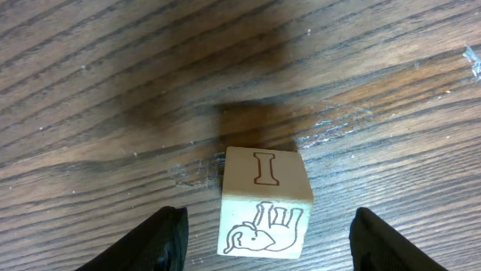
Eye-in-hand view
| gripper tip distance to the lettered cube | 1 cm |
